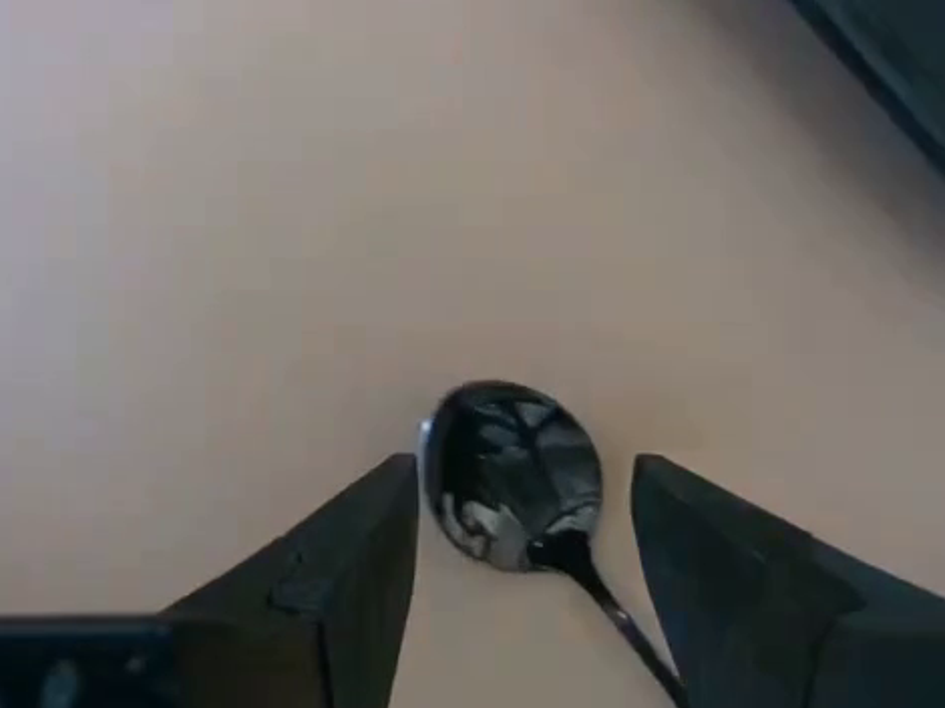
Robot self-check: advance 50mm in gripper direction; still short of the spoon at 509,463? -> no
